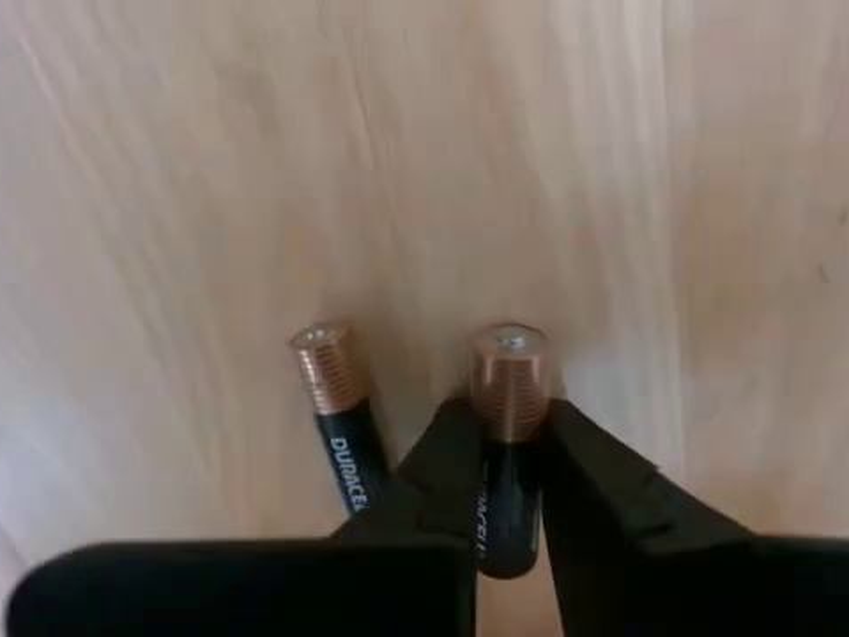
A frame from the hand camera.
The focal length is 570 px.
So in this shot, is the copper-topped battery at 512,345 right or left of the black-and-copper battery at 322,342?
Answer: Right.
Based on the photo, is the copper-topped battery at 512,345 too wide to grip with fingers that open to 30 mm? Write 1 for yes and 0 for no.
Answer: 0
